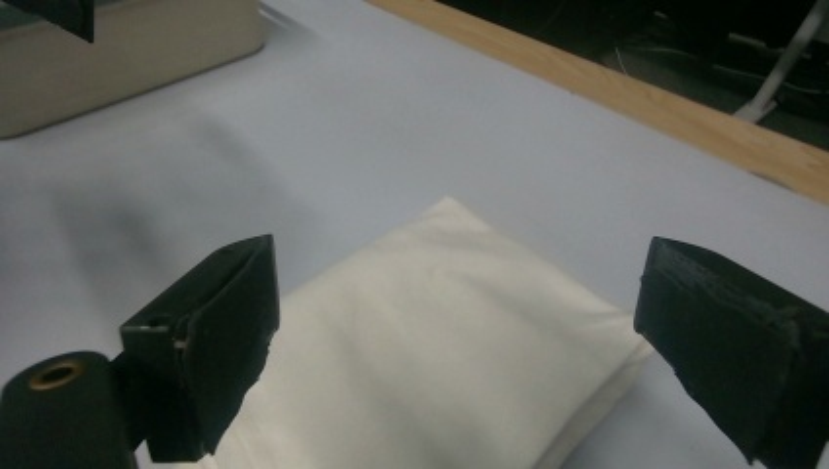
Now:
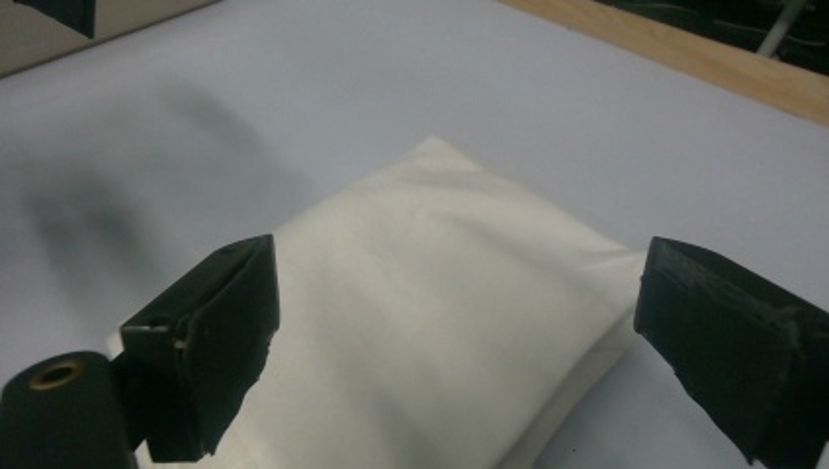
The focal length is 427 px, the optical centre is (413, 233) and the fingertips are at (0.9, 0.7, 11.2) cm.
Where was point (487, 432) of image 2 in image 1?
out of view
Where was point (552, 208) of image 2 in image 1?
[554, 270]
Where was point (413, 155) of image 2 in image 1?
[429, 214]
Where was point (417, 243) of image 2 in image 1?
[435, 299]
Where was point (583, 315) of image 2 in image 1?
[580, 372]
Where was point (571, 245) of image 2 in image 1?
[571, 305]
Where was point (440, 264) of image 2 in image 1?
[456, 320]
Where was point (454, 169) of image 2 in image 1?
[467, 229]
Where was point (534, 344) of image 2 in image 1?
[538, 396]
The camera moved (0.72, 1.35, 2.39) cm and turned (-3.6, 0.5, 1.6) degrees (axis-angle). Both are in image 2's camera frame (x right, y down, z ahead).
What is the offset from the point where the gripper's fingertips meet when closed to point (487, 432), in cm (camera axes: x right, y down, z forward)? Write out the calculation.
Match in image 1: out of view, so can't triangulate
Estimated depth ~ 11.5 cm
Right of the camera = (x - centre x) * depth / focal length = (487 - 413) * 11.5 / 427 = 2.0 cm
Down from the camera = (y - centre y) * depth / focal length = (432 - 233) * 11.5 / 427 = 5.4 cm
From the fingertips = (right, down, depth) - fingertips = (2.0, 5.4, 11.5) - (0.9, 0.7, 11.2) = (1.1, 4.7, 0.3) cm
Is that point where the fingertips would close? no
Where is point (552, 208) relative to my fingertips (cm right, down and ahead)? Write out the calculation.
Match in image 1: (554, 270)
Lens distortion: small
With the camera's turn undone = (554, 270) rotated by (3.6, -0.5, -1.6) degrees = (550, 239)
Shift in y = 239 - 208 = 31 px
Pixels from centre = 239 - 233 = 6 px
Depth = (focal length * move down - pixels from centre * move ahead) / shift = (427 * 1.35 - 6 * 2.39) / 31 = (576.45 - 14.34) / 31 = 562.11 / 31 = 18.1 cm
Right of the camera = (x - centre x) * depth / focal length = (552 - 413) * 18.1 / 427 = 5.9 cm
Down from the camera = (y - centre y) * depth / focal length = (208 - 233) * 18.1 / 427 = -1.1 cm
From the fingertips = (right, down, depth) - fingertips = (5.9, -1.1, 18.1) - (0.9, 0.7, 11.2) = (5.0, -1.8, 6.9) cm
Is that point where the fingertips would close? no
